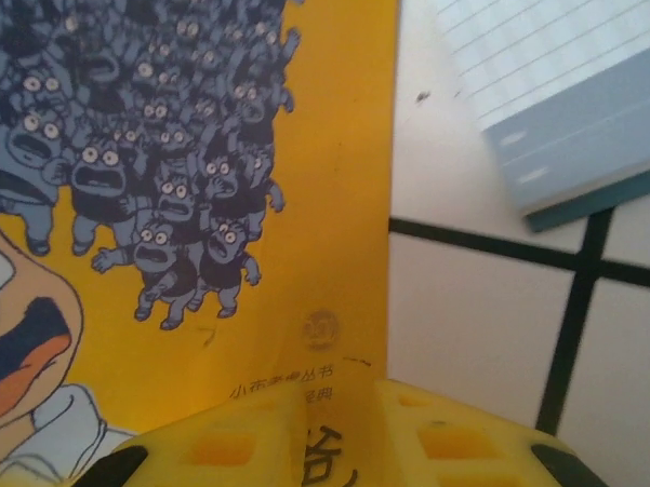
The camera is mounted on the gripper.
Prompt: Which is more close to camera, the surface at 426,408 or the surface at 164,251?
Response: The nearer one is the surface at 426,408.

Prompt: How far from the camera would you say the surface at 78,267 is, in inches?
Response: Close to 3.9 inches.

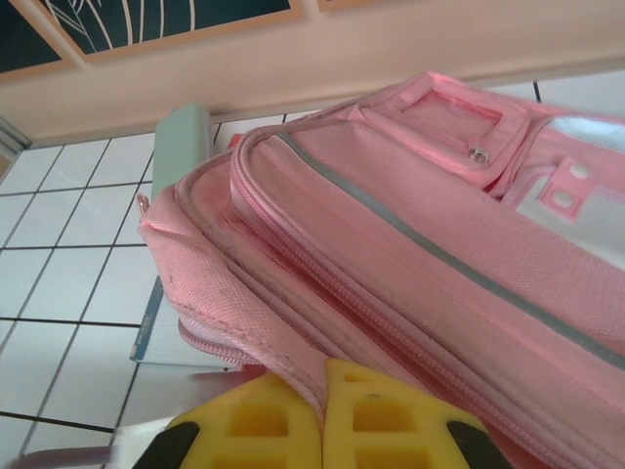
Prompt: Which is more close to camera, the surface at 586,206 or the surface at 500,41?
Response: The nearer one is the surface at 586,206.

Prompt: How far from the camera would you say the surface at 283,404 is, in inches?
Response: Close to 2.8 inches.

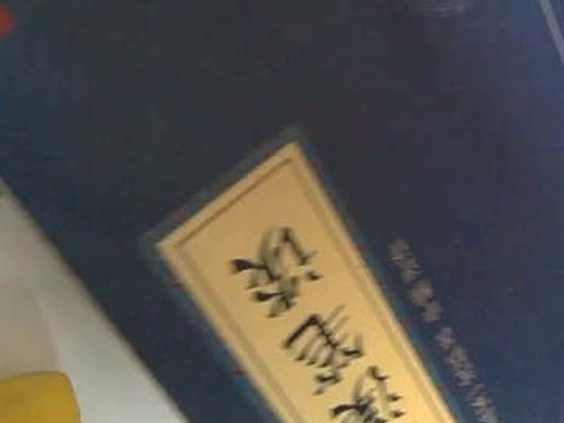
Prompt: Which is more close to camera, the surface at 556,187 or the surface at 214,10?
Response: The nearer one is the surface at 214,10.

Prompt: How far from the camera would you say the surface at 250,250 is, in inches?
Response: Close to 4.3 inches.

